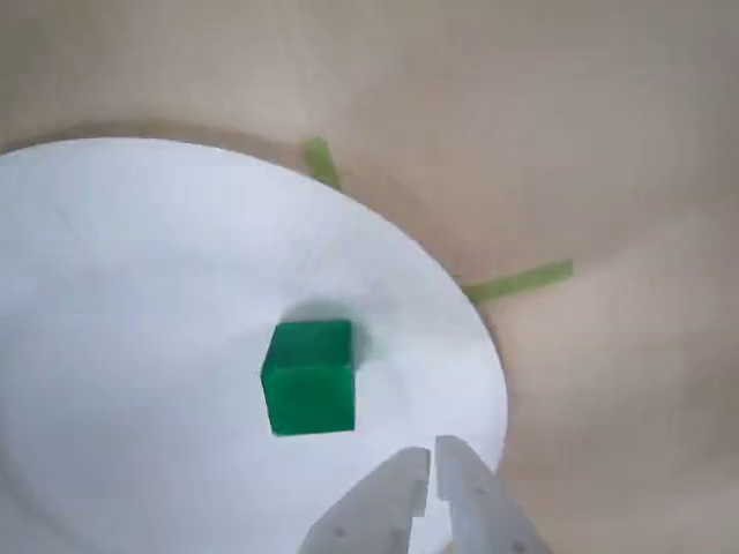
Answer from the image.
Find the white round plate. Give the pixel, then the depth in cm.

x=116, y=289, 10 centimeters

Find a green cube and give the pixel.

x=308, y=379

